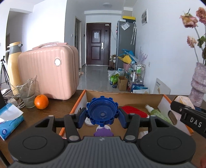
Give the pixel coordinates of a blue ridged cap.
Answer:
(102, 111)

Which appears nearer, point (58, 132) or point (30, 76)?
point (58, 132)

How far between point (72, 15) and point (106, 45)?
7.466 ft

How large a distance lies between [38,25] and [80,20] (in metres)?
1.783

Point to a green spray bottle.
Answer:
(156,113)

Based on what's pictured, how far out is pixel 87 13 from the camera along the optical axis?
3.449m

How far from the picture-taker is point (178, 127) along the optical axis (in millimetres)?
211

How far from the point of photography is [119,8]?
293.0 cm

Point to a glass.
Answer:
(27, 94)

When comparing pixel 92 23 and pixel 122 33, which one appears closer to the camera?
pixel 122 33

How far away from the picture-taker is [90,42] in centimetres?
430.9

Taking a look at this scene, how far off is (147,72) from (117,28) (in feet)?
5.500

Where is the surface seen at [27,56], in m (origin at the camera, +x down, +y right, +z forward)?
(-0.132, -0.330, 0.312)

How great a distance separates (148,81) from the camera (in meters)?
1.668

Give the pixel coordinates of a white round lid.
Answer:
(88, 122)

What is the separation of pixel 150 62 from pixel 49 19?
2.877m

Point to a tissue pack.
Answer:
(9, 118)

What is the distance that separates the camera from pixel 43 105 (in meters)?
0.328

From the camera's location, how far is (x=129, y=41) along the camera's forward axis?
2.586 metres

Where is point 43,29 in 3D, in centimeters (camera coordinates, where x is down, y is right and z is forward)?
(-168.5, -177.1, 209.9)

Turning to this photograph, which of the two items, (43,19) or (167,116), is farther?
(43,19)

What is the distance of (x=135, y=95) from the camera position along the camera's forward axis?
0.356 meters

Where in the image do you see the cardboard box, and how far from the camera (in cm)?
(130,98), 36.3 cm
